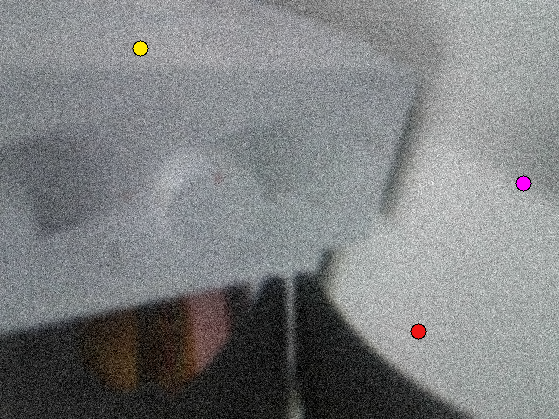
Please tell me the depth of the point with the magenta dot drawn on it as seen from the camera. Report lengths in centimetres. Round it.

It's roughly 16 cm from the lens.

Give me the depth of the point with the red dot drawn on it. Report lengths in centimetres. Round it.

21 cm, roughly.

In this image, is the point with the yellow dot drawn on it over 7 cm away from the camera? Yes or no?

Yes

